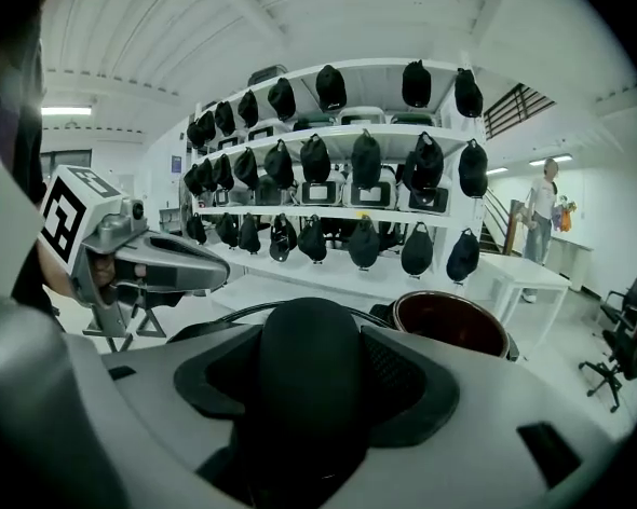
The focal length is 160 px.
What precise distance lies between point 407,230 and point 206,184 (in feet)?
6.535

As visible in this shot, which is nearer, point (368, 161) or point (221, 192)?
point (368, 161)

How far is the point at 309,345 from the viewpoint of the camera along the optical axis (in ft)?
0.305

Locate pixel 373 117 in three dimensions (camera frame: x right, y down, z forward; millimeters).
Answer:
(331, -808, 759)

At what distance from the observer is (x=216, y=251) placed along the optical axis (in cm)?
122.7

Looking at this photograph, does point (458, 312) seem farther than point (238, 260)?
No

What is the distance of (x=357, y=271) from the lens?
1047 millimetres

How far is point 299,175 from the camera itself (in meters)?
1.043

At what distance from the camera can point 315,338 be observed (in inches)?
3.83

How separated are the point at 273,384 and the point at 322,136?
934 millimetres

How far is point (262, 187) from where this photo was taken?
1.065 metres

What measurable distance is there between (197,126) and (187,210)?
0.894m

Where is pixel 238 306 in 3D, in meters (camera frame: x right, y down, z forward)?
(-0.717, 0.476, 1.335)

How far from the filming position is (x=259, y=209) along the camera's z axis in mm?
950

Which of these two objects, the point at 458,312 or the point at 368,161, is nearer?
the point at 458,312

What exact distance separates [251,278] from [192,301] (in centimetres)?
73.1

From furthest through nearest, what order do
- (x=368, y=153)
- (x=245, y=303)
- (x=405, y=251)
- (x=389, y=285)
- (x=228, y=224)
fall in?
(x=245, y=303) → (x=228, y=224) → (x=389, y=285) → (x=405, y=251) → (x=368, y=153)

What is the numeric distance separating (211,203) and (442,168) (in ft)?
5.377

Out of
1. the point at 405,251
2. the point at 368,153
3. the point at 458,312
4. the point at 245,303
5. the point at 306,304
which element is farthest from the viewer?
the point at 245,303

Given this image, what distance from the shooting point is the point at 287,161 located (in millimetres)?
765

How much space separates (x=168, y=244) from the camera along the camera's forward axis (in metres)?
0.139

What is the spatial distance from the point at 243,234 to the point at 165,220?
364.1cm

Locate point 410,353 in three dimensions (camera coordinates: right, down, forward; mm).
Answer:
(44, 47, 66)
